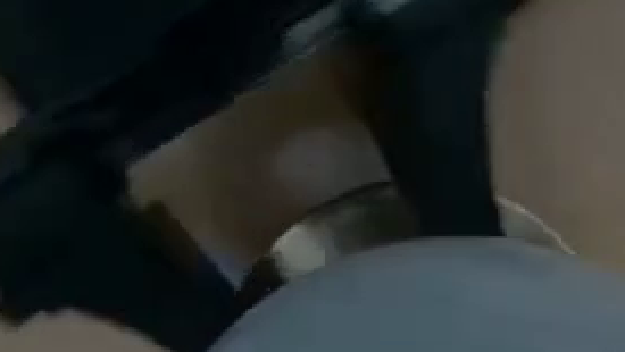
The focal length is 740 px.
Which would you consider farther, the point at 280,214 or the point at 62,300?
the point at 280,214

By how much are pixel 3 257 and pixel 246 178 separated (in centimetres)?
8.8

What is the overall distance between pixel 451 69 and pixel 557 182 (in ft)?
0.236

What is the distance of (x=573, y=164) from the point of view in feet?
0.659

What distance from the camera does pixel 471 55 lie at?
0.481ft

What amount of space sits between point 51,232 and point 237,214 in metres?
0.081

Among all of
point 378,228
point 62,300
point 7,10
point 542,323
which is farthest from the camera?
point 378,228

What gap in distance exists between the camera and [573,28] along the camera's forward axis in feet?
0.665

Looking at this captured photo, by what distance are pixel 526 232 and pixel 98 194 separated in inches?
4.44

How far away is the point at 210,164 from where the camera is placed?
22.0 cm

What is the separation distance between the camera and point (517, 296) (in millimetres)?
64

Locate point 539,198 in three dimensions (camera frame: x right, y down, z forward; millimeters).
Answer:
(63, 6, 202)

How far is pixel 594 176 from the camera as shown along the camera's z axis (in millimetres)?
200

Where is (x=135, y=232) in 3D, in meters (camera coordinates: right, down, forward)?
(-0.035, 0.011, 0.146)

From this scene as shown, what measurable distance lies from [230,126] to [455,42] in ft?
0.298

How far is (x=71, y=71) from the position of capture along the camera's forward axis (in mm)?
87

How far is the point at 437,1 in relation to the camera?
0.142 m

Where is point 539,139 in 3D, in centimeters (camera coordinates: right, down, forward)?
(6.3, -1.0, 20.3)

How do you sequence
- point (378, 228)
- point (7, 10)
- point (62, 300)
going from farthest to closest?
point (378, 228) > point (62, 300) > point (7, 10)

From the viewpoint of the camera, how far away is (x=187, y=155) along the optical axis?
22.1cm

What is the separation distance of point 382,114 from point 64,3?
3.25 inches

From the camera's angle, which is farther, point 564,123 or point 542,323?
point 564,123

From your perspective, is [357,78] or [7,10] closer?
[7,10]
